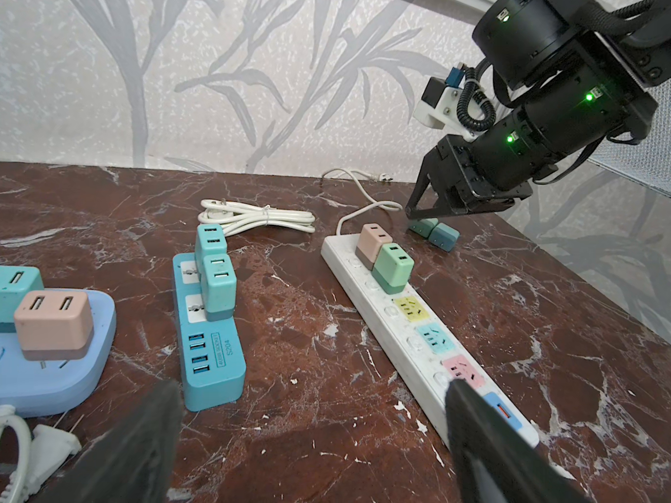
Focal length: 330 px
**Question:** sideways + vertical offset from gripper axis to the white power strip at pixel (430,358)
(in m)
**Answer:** Move 0.125 metres to the right and 0.194 metres down.

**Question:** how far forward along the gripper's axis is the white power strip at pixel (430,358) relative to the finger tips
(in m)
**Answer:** 0.180 metres from the fingertips.

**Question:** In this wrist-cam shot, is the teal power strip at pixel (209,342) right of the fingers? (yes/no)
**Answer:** No.

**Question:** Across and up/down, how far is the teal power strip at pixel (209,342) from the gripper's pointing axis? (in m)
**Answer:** Aligning the claw with the teal power strip at pixel (209,342) in the gripper frame takes 0.092 metres to the left and 0.144 metres down.

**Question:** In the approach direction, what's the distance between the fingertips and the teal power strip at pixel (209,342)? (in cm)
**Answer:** Around 15.6 centimetres forward.

